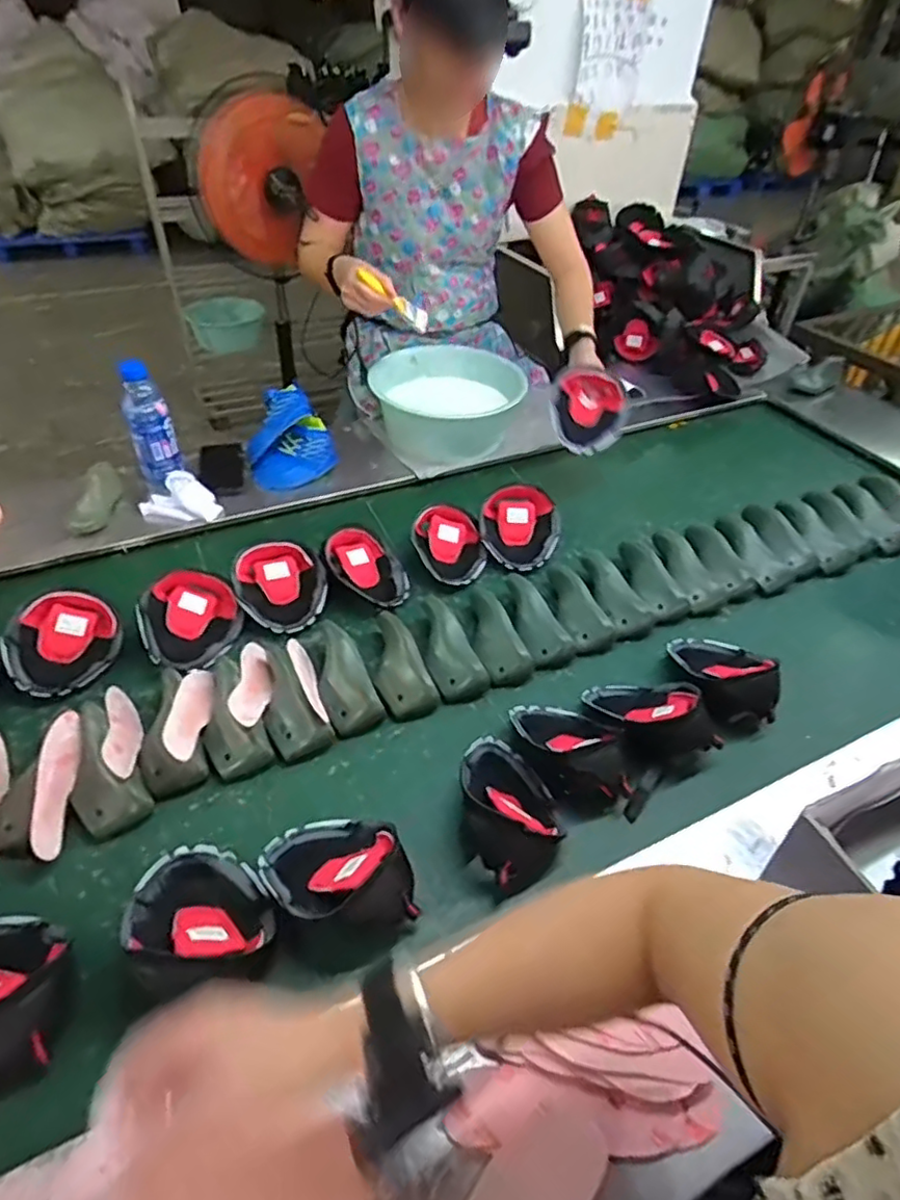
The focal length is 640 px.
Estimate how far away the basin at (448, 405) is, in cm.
134.3
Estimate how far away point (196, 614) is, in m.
0.889
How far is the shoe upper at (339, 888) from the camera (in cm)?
65.2
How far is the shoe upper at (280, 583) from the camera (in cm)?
97.0
